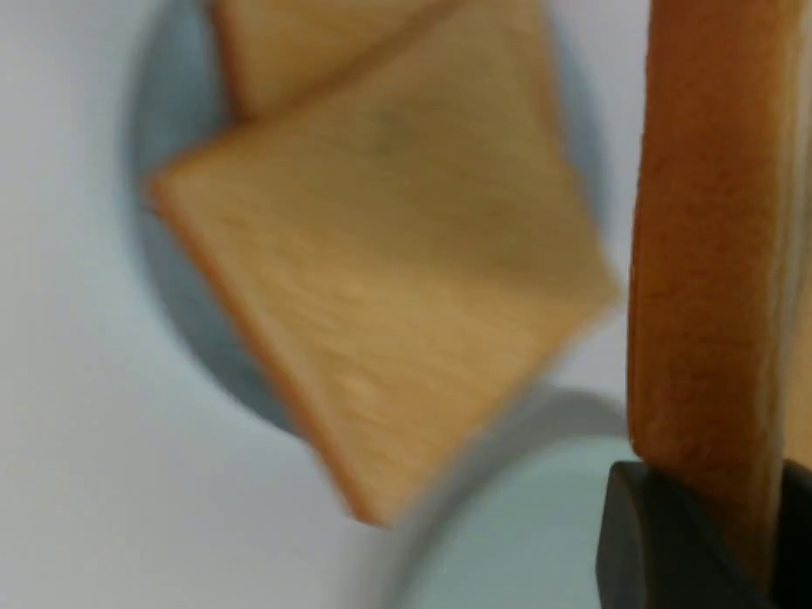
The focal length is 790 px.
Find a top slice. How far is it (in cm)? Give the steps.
Position in the image: (377, 217)
Edges: (323, 91), (513, 393)
Apparent span = sqrt((513 - 323)^2 + (393 - 91)^2) = 357 px
True span ≈ 9.9 cm
Distance from the camera = focal length * true span / apparent span = 790 * 9.9 / 357 = 21.9 cm
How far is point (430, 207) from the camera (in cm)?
22.2
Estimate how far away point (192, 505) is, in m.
0.225
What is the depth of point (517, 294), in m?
0.236
